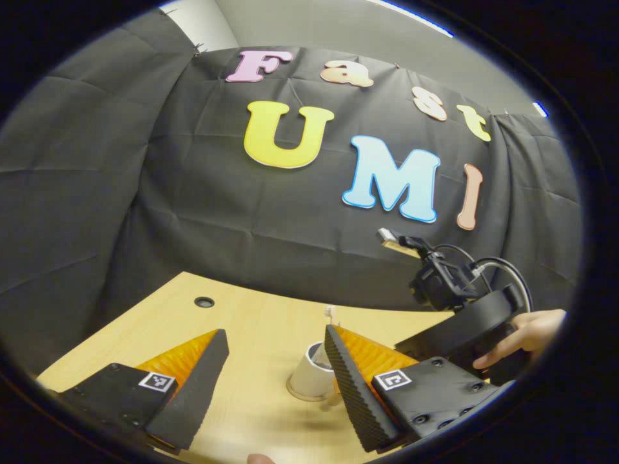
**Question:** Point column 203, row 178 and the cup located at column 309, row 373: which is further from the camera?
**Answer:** point column 203, row 178

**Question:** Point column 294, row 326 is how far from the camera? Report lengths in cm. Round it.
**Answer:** 54

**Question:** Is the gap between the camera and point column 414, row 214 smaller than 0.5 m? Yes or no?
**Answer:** No.

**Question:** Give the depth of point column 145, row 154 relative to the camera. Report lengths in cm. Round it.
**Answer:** 75

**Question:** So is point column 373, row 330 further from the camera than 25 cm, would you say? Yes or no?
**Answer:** Yes.

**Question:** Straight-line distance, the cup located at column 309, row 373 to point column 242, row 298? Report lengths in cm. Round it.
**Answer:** 43

